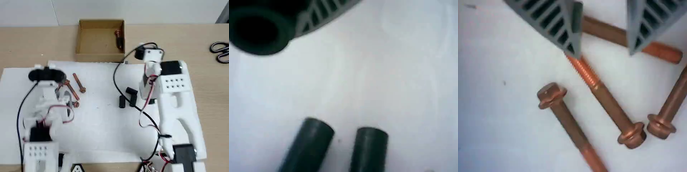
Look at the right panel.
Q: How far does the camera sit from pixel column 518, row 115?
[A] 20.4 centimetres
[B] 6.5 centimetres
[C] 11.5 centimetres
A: [A] 20.4 centimetres
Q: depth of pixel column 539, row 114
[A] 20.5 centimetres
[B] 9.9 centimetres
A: [A] 20.5 centimetres
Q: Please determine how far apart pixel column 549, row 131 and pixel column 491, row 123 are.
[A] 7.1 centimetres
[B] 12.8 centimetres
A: [A] 7.1 centimetres
